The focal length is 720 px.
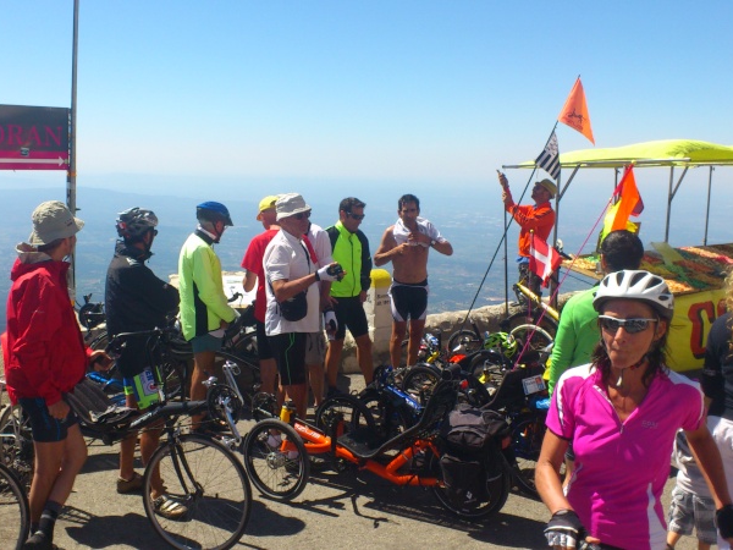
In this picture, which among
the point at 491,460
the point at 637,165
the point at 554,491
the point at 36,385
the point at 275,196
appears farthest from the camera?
the point at 637,165

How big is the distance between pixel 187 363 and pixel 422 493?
3159mm

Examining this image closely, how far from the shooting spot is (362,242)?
7302 mm

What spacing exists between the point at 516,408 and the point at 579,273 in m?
3.79

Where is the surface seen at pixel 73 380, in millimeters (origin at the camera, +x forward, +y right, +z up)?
(3961, -1656, -599)

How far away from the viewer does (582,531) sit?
235cm

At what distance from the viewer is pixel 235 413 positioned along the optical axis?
4.98m

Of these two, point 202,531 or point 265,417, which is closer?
point 202,531

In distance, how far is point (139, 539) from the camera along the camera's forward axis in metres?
4.50

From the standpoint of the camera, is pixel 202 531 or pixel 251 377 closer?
pixel 202 531

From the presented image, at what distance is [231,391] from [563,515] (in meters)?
3.18

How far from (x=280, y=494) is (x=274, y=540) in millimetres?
580

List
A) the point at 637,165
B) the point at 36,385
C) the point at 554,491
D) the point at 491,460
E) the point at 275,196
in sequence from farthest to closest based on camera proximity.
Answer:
the point at 637,165
the point at 275,196
the point at 491,460
the point at 36,385
the point at 554,491

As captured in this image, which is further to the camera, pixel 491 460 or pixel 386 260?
pixel 386 260

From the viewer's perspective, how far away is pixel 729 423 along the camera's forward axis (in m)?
3.64

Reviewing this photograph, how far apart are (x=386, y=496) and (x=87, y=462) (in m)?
2.43

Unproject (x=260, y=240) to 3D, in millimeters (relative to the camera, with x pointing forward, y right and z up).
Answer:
(6497, -966, 317)

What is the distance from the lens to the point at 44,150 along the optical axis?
8393 millimetres

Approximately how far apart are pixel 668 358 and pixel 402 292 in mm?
4843

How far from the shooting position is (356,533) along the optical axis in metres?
4.72

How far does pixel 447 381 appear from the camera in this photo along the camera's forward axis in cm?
508

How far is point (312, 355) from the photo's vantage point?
5.98 meters

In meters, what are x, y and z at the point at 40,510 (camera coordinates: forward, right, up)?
(3.96, -1.85, -1.34)
